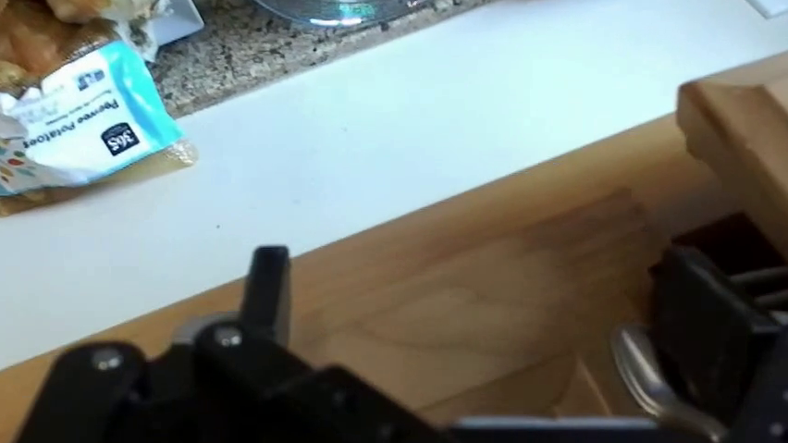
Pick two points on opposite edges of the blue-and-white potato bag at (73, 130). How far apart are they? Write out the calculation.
Physical size ≈ 9.8 cm
Edges: (53, 73), (91, 182)
Apparent size = √((91 − 53)² + (182 − 73)²) = 115 px
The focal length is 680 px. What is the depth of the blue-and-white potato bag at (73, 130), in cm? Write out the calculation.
Depth = focal length × physical size ÷ apparent size = 680 × 9.8 ÷ 115 = 57.9 cm
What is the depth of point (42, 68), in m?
0.575
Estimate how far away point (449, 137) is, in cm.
61.1
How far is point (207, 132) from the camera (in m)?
0.652
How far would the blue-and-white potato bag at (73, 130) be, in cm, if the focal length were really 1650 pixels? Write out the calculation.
Depth = focal length × physical size ÷ apparent size = 1650 × 9.8 ÷ 115 = 140.6 cm
